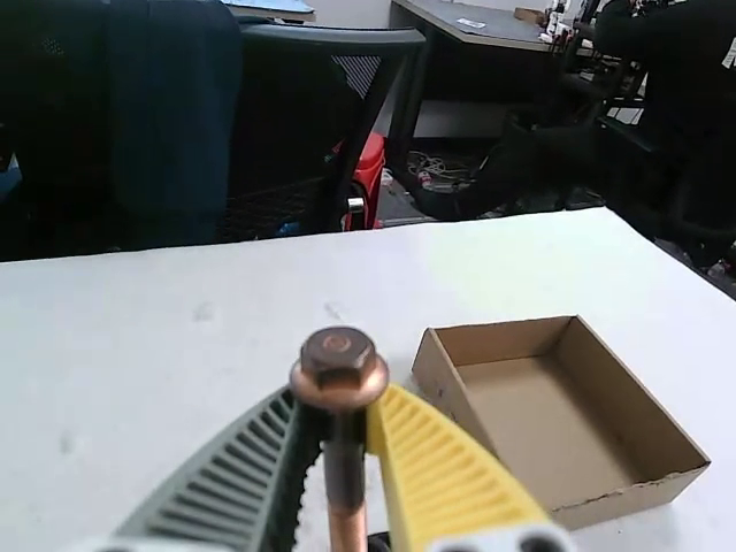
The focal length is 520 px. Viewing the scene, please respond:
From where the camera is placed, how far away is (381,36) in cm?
68.7

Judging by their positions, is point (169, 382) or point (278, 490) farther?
point (169, 382)

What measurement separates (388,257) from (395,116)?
195.2 cm

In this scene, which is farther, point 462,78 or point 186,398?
point 462,78

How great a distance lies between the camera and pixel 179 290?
484 millimetres

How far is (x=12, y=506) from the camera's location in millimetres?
310

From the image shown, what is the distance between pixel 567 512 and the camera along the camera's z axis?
1.108 ft

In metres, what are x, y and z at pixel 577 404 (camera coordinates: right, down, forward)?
(0.187, 0.112, 0.468)

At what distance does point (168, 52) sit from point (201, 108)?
66mm

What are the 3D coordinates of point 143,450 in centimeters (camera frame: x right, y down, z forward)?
(-15.3, 11.5, 35.1)

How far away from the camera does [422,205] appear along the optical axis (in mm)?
2147

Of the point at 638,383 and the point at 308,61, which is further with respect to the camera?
the point at 308,61

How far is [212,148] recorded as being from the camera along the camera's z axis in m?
0.610

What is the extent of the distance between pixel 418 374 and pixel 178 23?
0.415 meters

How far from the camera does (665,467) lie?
402mm

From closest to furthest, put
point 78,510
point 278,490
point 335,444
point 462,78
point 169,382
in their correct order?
point 278,490, point 335,444, point 78,510, point 169,382, point 462,78

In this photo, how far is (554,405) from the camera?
0.462 meters

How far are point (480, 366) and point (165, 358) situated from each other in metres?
0.276

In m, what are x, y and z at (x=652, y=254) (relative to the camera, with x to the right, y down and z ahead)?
(0.390, -0.034, 0.718)

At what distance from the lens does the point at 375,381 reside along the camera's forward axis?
0.371 ft

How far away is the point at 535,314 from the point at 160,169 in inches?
17.92

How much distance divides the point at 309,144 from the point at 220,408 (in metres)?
0.510

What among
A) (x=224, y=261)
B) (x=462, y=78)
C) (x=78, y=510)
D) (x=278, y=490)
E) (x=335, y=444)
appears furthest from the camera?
(x=462, y=78)
